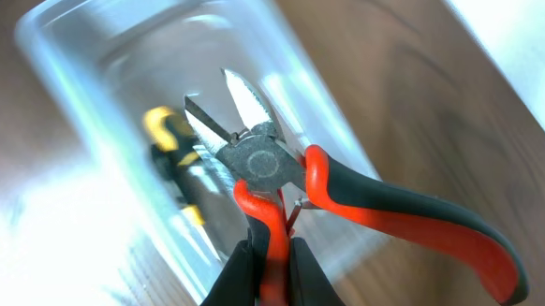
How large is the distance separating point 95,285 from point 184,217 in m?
0.117

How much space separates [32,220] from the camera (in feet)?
1.037

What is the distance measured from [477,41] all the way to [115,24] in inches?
17.35

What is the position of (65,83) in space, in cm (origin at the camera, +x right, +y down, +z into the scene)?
(-23.1, -7.7, 33.2)

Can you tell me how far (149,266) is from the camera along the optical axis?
0.329m

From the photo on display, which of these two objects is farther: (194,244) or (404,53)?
(404,53)

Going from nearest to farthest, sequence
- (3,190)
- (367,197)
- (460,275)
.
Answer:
(367,197)
(3,190)
(460,275)

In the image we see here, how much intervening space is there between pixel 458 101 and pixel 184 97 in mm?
346

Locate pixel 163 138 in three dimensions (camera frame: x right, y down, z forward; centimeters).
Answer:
(-11.5, -1.6, 31.7)

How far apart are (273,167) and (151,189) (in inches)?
11.54

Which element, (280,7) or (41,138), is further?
(280,7)

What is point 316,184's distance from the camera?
0.251 feet

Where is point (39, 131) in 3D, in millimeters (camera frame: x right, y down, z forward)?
(-252, -23, 323)

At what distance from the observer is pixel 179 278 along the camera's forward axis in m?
0.333

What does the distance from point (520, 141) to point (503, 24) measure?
152mm

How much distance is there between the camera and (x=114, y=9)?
276 millimetres

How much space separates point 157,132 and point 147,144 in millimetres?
23

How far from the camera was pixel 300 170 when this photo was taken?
3.01 inches

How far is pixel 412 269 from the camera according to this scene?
0.371 meters

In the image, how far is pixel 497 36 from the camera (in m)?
0.389

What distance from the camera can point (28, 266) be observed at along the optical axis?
1.026 feet

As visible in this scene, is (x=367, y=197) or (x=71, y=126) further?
(x=71, y=126)

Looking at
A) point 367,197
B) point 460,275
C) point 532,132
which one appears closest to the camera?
point 367,197
